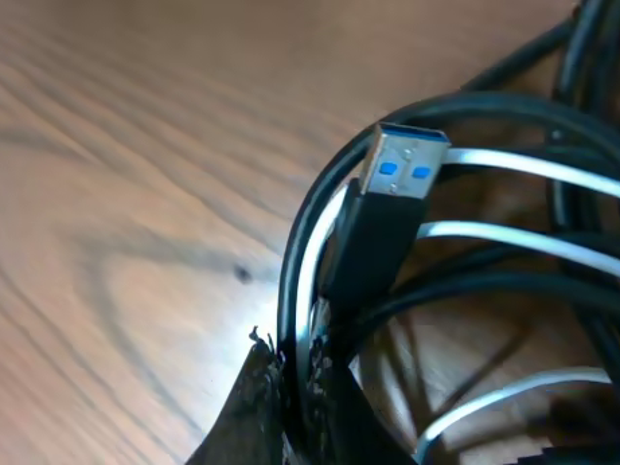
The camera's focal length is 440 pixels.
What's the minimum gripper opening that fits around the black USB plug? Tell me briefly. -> About 0.6 inches.
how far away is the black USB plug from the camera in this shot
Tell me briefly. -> About 3.4 inches.
